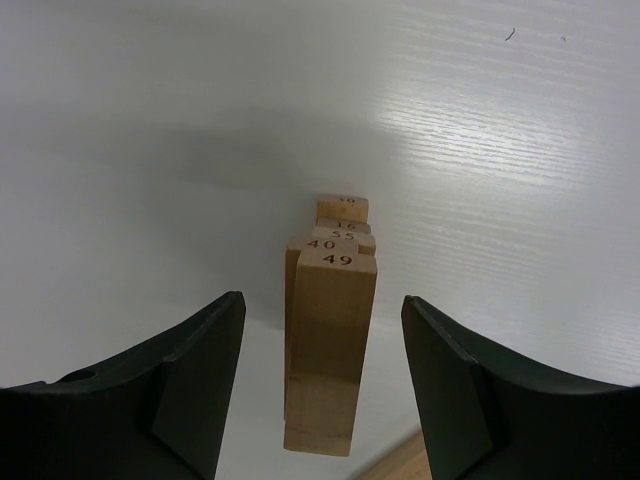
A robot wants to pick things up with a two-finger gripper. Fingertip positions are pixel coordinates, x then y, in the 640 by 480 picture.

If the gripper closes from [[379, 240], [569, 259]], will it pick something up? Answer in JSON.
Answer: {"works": false, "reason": "finger_hits_object"}

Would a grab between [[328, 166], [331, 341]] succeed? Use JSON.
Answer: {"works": false, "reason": "finger_hits_object"}

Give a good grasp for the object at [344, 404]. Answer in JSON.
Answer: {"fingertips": [[261, 315], [388, 330]]}

